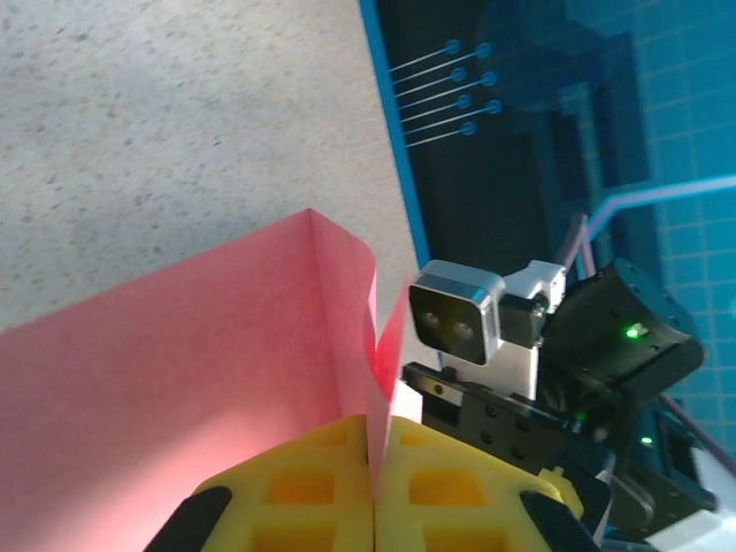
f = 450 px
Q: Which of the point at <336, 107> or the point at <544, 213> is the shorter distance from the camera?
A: The point at <336, 107>.
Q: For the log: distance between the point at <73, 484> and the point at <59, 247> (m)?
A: 0.118 metres.
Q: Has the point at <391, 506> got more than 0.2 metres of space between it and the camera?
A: Nope.
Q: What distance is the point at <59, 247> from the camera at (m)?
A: 0.233 metres.
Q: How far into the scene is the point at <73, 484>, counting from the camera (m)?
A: 0.207 metres.
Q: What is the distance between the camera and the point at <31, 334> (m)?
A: 0.217 metres.
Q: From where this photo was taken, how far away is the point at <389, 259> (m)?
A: 0.558 metres.
